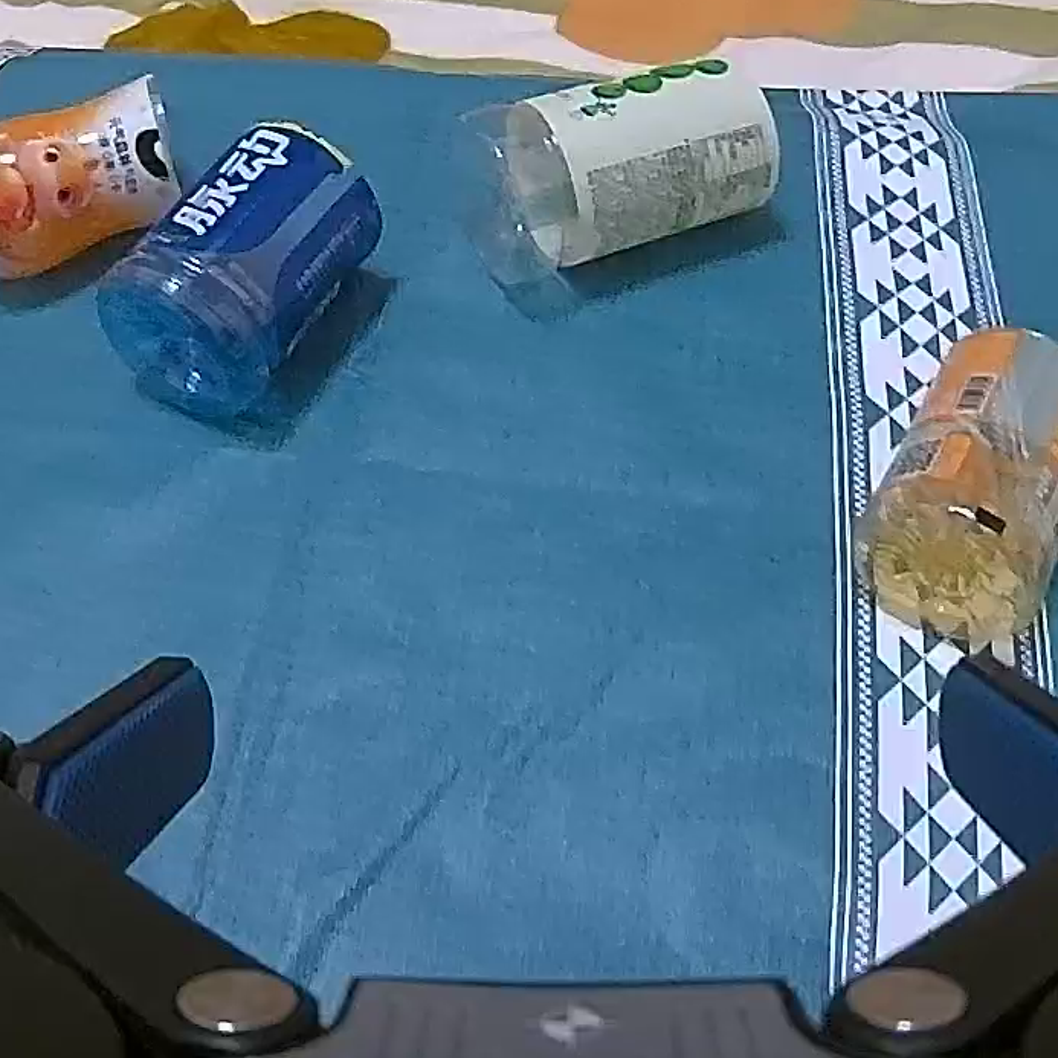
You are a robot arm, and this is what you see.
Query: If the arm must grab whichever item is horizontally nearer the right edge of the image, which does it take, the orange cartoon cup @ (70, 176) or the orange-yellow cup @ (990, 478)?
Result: the orange-yellow cup
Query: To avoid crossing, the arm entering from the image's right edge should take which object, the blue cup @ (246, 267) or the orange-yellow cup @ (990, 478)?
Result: the orange-yellow cup
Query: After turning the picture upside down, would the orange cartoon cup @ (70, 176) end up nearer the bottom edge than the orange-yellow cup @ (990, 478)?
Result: yes
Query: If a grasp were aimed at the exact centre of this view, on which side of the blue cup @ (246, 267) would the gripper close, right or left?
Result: right
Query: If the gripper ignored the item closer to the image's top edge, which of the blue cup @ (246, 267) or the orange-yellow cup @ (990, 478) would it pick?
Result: the orange-yellow cup
